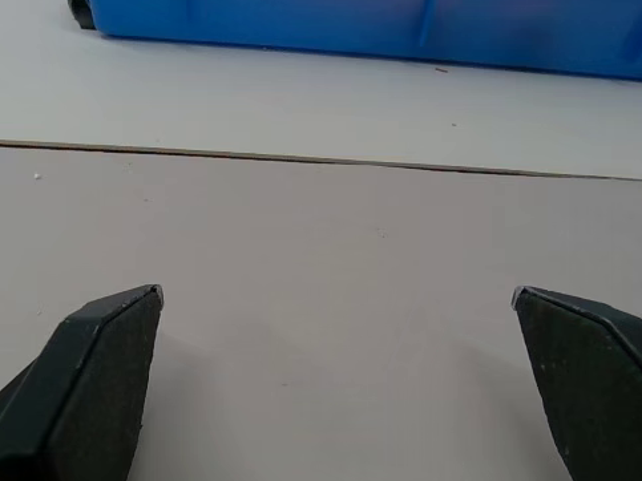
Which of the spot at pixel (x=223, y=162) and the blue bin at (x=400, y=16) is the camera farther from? The blue bin at (x=400, y=16).
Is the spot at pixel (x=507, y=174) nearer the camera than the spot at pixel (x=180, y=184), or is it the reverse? The spot at pixel (x=180, y=184).
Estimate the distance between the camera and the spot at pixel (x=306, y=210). 155 millimeters.
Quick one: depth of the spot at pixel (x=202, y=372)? 107 millimeters.
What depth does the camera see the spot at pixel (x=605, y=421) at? 73 millimeters.
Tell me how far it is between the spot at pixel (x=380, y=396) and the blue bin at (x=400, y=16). 207 millimeters.
